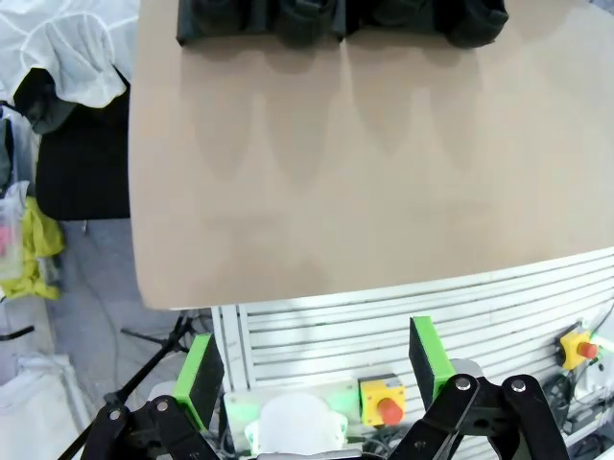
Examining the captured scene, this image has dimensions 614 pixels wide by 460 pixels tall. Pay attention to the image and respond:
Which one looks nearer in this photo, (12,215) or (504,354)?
(504,354)

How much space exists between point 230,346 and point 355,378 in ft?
0.767

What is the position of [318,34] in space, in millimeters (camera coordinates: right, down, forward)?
(7, -223, 339)

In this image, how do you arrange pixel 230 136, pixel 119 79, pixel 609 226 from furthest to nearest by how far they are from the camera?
1. pixel 119 79
2. pixel 609 226
3. pixel 230 136

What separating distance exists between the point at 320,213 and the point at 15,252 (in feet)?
4.352

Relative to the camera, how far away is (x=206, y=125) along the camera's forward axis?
0.427 meters

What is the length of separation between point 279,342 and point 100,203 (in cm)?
68.0

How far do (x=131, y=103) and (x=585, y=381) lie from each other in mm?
1144

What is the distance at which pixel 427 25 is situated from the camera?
1.277 feet

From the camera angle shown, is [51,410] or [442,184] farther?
[51,410]

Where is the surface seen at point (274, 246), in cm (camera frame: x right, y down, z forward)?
(-4.6, 1.3, 44.1)

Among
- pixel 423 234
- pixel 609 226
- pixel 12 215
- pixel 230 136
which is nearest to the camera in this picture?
pixel 230 136

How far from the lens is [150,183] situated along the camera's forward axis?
421 mm

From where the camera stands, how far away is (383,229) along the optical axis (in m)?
0.456

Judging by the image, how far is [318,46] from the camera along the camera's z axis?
1.445ft

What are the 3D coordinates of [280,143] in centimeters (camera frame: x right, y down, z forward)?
(-4.0, -12.1, 43.9)

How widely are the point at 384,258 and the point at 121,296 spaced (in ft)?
4.016

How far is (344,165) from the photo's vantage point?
44.9 centimetres

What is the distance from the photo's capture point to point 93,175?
33.69 inches

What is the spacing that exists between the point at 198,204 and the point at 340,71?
0.265 m

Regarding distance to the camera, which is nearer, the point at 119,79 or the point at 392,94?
the point at 392,94

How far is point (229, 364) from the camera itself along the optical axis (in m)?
0.575

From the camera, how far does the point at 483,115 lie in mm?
470
